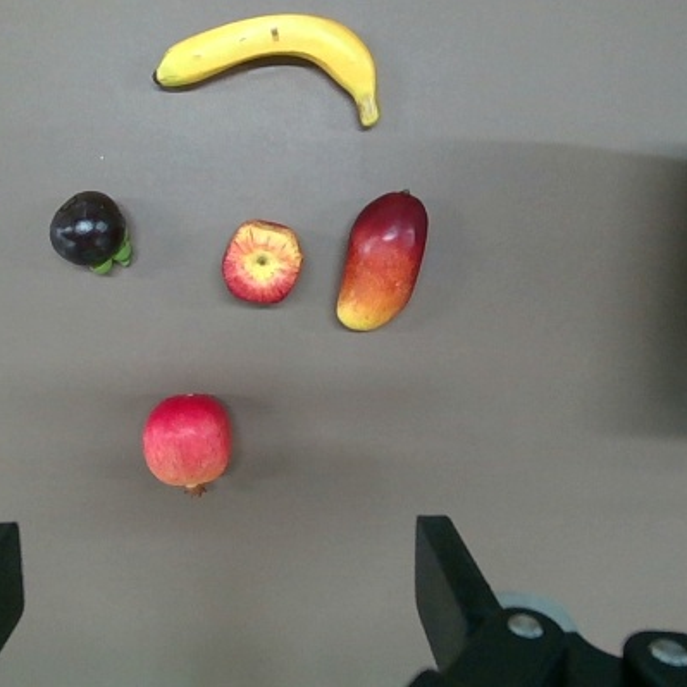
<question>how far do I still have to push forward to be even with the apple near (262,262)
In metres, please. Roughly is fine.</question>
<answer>The apple near (262,262): 0.38 m.</answer>
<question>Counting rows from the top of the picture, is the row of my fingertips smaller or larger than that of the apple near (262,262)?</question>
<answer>The row number is larger for the fingertips.</answer>
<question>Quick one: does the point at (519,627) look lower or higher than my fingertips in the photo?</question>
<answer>In the photo, the point at (519,627) appears lower than the fingertips.</answer>
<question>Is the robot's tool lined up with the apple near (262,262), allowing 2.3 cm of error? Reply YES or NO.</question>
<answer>NO</answer>
